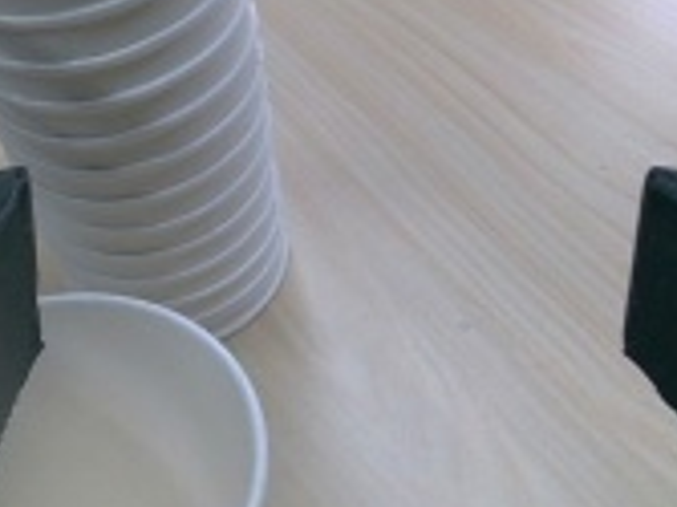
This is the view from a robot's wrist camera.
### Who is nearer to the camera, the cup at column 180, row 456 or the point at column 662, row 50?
The cup at column 180, row 456 is nearer.

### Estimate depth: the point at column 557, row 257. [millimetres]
Around 339 millimetres.

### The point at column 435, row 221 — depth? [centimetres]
The camera is 35.4 centimetres from the point at column 435, row 221.

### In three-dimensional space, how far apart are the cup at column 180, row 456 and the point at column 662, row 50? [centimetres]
About 29.6 centimetres apart.

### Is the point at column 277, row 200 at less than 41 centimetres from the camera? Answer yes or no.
Yes

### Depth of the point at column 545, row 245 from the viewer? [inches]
Around 13.5 inches.

